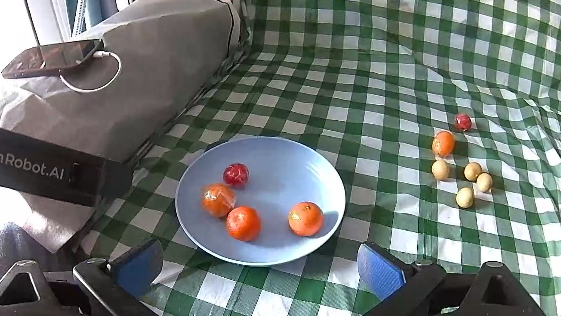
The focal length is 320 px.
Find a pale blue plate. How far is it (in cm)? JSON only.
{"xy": [291, 159], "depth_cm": 42.5}
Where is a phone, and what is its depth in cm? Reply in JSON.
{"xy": [54, 57], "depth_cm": 35.9}
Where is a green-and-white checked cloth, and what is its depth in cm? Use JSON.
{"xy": [394, 29], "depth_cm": 59.2}
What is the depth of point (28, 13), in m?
0.80
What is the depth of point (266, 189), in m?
0.40
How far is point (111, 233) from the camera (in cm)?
35.2
